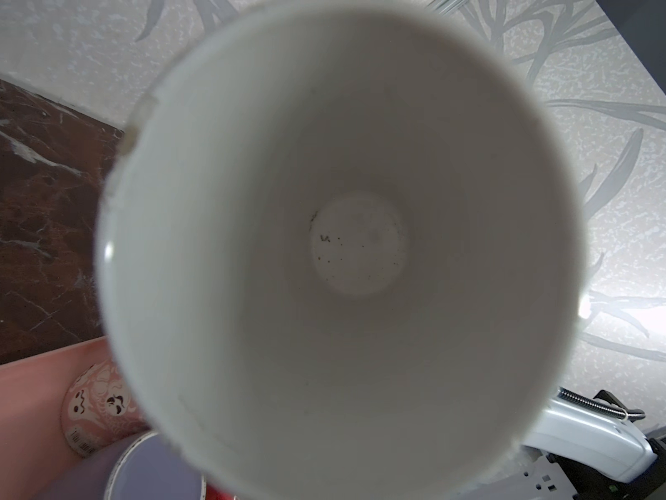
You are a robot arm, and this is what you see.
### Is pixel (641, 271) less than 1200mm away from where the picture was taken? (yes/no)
yes

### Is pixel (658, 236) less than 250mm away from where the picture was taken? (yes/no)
no

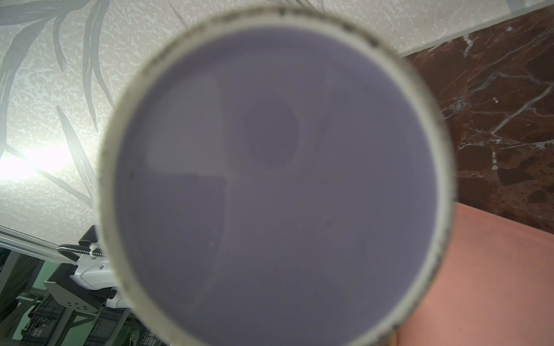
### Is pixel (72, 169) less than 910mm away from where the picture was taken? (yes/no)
yes

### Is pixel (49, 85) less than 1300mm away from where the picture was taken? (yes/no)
yes

